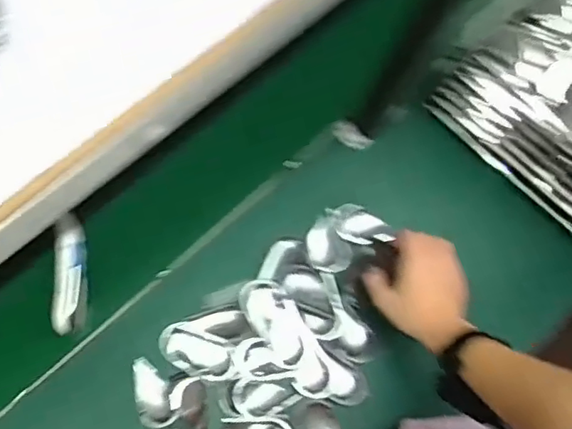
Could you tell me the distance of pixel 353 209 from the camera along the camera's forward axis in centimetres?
82.5

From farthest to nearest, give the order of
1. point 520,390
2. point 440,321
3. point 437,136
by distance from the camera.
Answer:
1. point 437,136
2. point 440,321
3. point 520,390

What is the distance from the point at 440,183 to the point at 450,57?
227mm

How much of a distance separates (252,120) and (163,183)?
16.1cm

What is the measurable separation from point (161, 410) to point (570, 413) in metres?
0.425

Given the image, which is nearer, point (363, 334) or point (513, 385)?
point (513, 385)

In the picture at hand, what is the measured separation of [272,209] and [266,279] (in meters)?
0.334

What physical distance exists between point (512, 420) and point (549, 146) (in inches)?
15.56

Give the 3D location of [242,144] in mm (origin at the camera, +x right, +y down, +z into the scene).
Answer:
(-65, -103, 812)

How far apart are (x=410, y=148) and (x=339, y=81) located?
252 millimetres

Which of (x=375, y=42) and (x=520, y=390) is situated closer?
(x=520, y=390)

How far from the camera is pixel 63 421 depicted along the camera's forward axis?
76.5 cm

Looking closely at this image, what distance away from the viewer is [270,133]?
2.638 feet

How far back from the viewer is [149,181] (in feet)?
2.669

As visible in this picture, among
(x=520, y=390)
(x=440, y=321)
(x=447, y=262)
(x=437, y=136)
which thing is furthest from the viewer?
(x=437, y=136)

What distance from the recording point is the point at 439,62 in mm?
799

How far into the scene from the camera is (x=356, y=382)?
737mm

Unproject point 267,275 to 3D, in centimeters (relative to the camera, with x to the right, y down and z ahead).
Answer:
(-2.7, 8.3, 75.7)

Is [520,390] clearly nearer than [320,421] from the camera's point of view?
Yes

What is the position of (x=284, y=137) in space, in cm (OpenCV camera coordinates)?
(-0.6, -11.0, 81.1)

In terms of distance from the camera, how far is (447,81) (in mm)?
839

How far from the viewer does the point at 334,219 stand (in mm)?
802

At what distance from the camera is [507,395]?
0.569 meters
